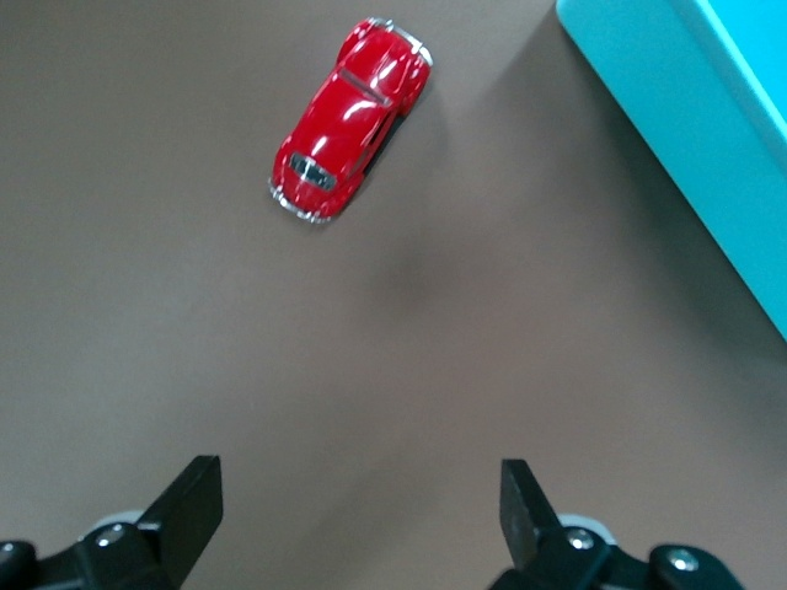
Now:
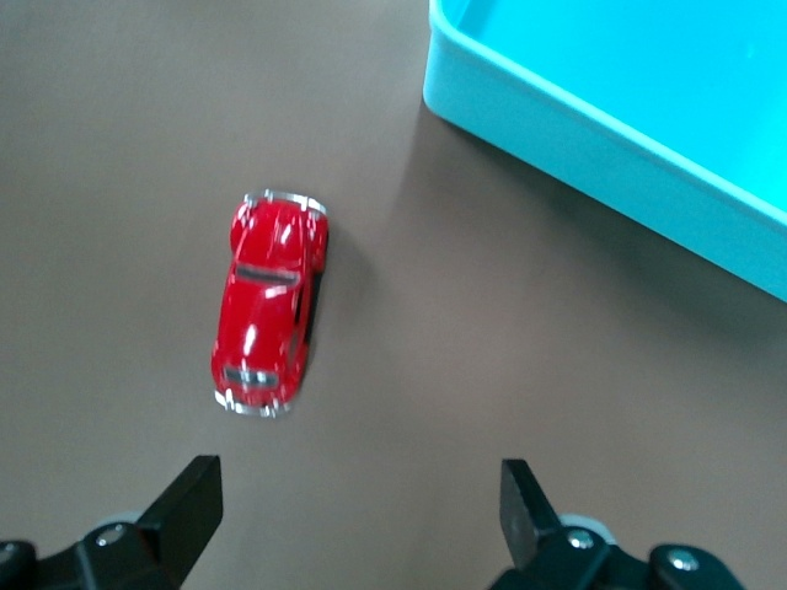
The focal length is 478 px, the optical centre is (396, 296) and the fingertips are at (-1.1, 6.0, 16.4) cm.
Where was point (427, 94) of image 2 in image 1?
[562, 0]
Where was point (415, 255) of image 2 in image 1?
[488, 139]
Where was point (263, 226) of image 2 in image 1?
[375, 48]
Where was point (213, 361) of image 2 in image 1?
[280, 151]
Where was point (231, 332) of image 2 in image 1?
[312, 127]
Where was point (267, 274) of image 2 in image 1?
[365, 87]
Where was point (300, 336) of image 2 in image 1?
[363, 164]
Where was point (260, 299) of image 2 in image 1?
[351, 105]
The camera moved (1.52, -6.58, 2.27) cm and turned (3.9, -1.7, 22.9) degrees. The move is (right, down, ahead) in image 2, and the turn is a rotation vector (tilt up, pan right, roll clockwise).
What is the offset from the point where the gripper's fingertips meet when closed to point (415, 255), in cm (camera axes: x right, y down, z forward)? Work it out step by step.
Match in image 1: (488, 139)
Lens distortion: small
With the camera's turn undone = (488, 139) rotated by (-3.9, 1.7, -22.9) degrees = (439, 147)
Disparity in y = 147 − 255 = -108 px
Pixels from centre = 147 − 296 = -149 px
Depth = (focal length × move down − pixels from centre × move ahead) ÷ disparity = (478 × (-6.58) − (-149) × 2.27) ÷ (-108) = (-3145.24 − (-338.23)) ÷ (-108) = -2807.01 ÷ (-108) = 26.0 cm
Right of the camera = (x − centre x) × depth ÷ focal length = (415 − 396) × 26.0 ÷ 478 = 1.0 cm
Down from the camera = (y − centre y) × depth ÷ focal length = (255 − 296) × 26.0 ÷ 478 = -2.2 cm
From the fingertips = (right, down, depth) − fingertips = (1.0, -2.2, 26.0) − (-1.1, 6.0, 16.4) = (2.1, -8.2, 9.6) cm
Is that point where the fingertips would close? no
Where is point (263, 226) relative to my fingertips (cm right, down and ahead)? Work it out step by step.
Match in image 1: (375, 48)
Lens distortion: small
With the camera's turn undone = (375, 48) rotated by (-3.9, 1.7, -22.9) degrees = (304, 112)
Disparity in y = 112 − 226 = -114 px
Pixels from centre = 112 − 296 = -184 px
Depth = (focal length × move down − pixels from centre × move ahead) ÷ disparity = (478 × (-6.58) − (-184) × 2.27) ÷ (-114) = (-3145.24 − (-417.68)) ÷ (-114) = -2727.56 ÷ (-114) = 23.9 cm
Right of the camera = (x − centre x) × depth ÷ focal length = (263 − 396) × 23.9 ÷ 478 = -6.6 cm
Down from the camera = (y − centre y) × depth ÷ focal length = (226 − 296) × 23.9 ÷ 478 = -3.5 cm
From the fingertips = (right, down, depth) − fingertips = (-6.6, -3.5, 23.9) − (-1.1, 6.0, 16.4) = (-5.5, -9.5, 7.5) cm
Is that point where the fingertips would close? no
